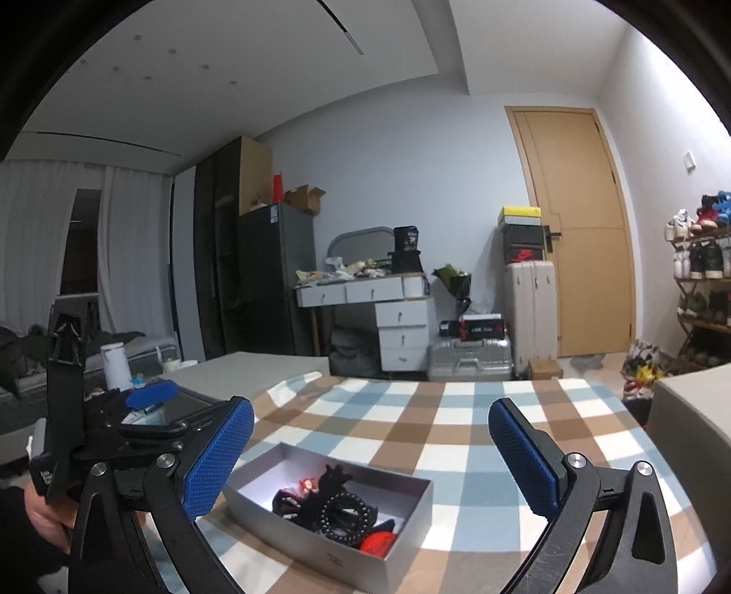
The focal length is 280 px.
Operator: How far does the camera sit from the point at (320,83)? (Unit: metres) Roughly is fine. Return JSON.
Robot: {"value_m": 1.80}
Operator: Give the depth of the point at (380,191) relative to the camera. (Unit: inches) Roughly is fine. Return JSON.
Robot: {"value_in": 87}
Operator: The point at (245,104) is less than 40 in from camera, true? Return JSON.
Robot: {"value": false}
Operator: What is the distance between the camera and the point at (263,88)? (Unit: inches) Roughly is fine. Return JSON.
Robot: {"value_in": 66}
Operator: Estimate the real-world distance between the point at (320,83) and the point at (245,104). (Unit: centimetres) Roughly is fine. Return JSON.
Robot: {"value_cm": 70}
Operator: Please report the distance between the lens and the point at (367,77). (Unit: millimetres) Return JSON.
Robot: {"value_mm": 1811}
